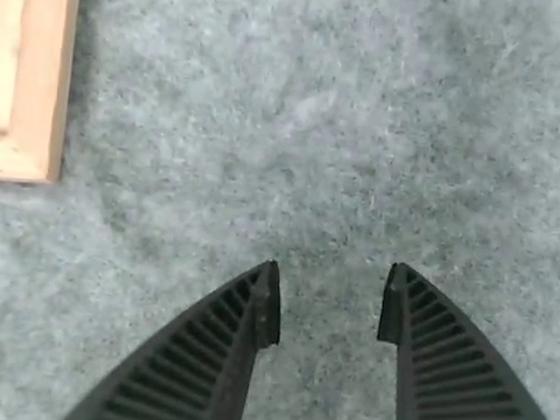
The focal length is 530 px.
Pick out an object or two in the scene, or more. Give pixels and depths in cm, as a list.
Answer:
- tray (47, 92): 12.2 cm

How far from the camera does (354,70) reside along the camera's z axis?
0.465ft

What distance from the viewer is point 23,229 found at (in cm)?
12.8

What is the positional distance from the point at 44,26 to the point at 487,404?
121 mm

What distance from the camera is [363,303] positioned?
0.451ft

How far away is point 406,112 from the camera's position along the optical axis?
0.143 m

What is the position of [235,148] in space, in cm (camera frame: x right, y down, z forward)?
(-1.2, -1.6, 13.6)

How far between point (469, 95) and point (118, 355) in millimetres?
114

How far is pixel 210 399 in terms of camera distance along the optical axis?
0.294 ft

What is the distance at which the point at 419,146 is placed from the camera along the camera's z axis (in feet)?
0.468

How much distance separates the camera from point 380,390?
0.136 metres

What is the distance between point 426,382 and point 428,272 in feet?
0.173

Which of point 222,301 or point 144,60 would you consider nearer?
point 222,301

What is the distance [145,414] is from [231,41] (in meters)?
0.094

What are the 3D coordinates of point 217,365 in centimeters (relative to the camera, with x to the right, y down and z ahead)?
(-1.1, 2.8, 9.7)

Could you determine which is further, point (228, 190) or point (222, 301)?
point (228, 190)

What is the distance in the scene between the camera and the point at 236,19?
13.9cm
